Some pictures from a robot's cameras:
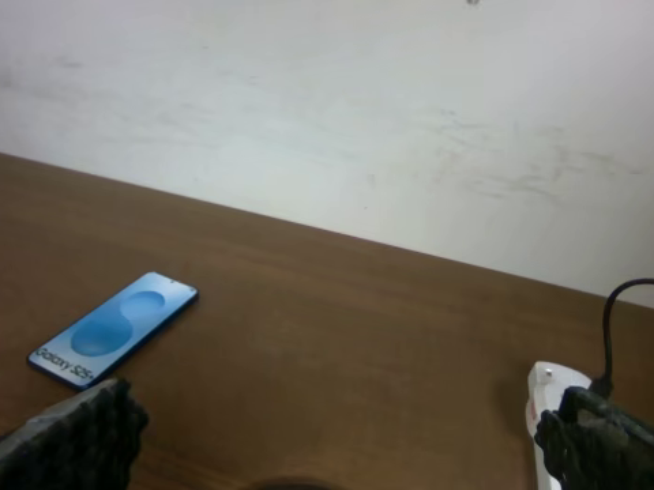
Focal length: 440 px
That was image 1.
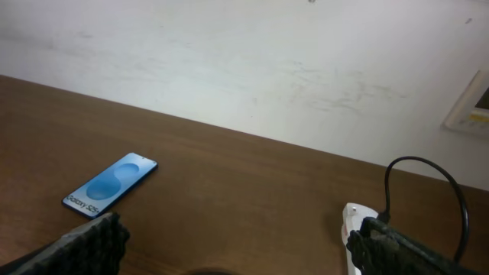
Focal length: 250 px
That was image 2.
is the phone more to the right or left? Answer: left
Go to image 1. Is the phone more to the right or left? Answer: left
